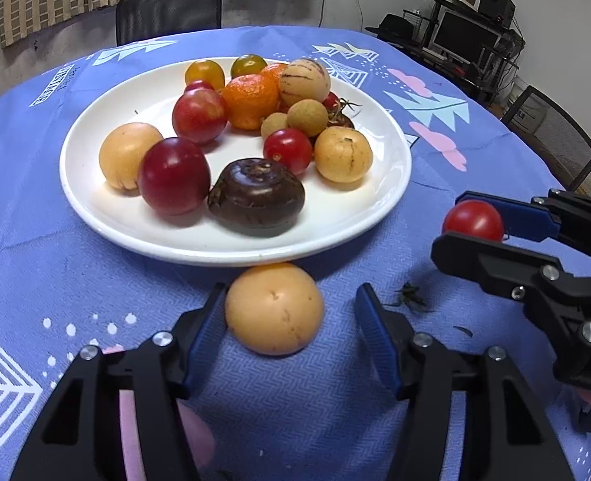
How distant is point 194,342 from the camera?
0.079m

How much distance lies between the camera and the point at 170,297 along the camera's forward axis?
0.119 m

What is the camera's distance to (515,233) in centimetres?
10.1

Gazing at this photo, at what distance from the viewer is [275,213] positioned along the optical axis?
0.127 m

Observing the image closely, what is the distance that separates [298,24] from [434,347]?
1.526m

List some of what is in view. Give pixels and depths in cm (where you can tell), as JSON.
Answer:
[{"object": "yellow fruit", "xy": [274, 309], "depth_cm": 9.6}, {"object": "plate", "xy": [350, 213]}]

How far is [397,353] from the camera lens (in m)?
0.073

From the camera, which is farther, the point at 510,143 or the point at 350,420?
the point at 510,143

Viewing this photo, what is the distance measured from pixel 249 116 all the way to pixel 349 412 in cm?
19.2

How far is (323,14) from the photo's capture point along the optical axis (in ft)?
3.416

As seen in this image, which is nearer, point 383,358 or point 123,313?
point 383,358

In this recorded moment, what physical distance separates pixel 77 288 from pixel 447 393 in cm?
16.7

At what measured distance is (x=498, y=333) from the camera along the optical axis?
0.418 feet

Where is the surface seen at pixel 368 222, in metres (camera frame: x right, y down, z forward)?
(0.033, -0.008, 0.119)

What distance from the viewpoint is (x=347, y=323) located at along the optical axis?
12.6cm

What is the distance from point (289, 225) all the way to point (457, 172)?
0.189m

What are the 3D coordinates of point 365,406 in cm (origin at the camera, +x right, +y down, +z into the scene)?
(3.2, 7.7, 10.2)

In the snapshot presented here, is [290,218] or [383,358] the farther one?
[290,218]
